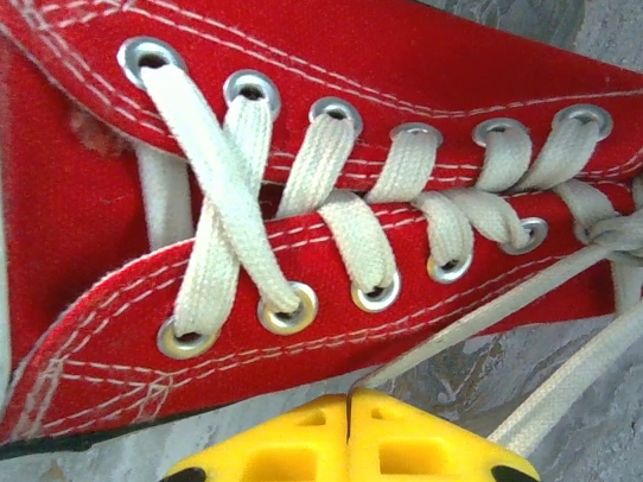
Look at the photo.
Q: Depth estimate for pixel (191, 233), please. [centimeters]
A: 7.0 centimeters.
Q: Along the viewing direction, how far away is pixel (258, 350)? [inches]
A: About 2.9 inches from the camera.
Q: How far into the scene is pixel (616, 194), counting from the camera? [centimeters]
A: It's about 8.5 centimeters away.
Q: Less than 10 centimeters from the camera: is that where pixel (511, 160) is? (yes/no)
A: Yes.
